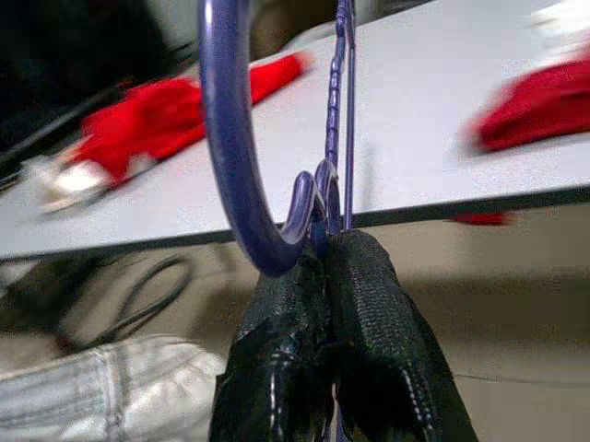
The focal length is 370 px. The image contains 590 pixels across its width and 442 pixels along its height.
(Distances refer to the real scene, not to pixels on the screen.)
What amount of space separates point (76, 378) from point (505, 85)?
44.6cm

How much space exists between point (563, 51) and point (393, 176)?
0.694ft

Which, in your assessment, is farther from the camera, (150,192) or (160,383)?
(150,192)

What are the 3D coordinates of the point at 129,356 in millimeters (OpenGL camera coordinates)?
(-146, -125, -331)

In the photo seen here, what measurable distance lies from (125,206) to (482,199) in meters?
0.420

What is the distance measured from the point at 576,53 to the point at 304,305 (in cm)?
39.5

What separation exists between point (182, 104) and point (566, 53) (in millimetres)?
496

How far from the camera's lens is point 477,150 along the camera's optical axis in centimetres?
28.0

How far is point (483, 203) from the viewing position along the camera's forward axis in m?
0.245

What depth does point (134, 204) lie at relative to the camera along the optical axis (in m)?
0.478

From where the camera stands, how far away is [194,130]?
1.932 feet

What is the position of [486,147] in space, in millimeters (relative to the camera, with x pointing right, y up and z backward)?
(142, 51, -276)

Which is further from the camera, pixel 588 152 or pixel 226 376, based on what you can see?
pixel 588 152

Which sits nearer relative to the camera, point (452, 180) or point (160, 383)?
point (452, 180)

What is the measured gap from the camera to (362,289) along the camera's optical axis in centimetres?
6.6

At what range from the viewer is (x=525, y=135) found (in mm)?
261

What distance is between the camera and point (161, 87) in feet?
1.948

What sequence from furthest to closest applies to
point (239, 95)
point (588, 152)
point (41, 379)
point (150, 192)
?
point (150, 192)
point (41, 379)
point (588, 152)
point (239, 95)

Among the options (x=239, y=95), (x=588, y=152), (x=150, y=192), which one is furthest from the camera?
(x=150, y=192)

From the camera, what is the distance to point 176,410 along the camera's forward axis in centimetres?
32.0

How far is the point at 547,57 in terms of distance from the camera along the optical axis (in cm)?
34.7

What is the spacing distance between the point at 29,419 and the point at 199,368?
0.130 metres

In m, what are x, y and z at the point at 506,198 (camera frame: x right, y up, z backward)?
(0.135, 0.011, -0.238)
